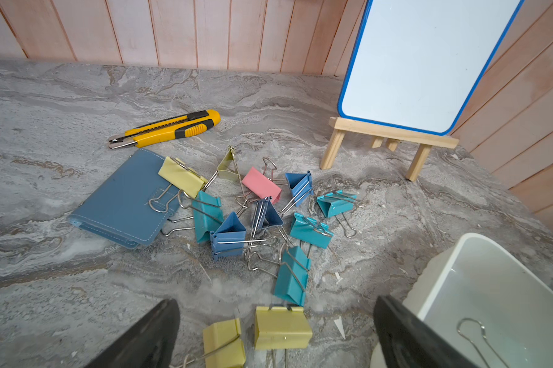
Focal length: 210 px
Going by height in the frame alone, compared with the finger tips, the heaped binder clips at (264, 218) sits higher.
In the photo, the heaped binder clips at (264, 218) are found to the left of the gripper.
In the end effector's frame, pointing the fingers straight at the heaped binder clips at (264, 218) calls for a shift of 1cm left and 5cm down.
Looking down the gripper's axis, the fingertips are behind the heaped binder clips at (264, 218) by 13cm.
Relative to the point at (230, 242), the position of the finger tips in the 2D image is lower.
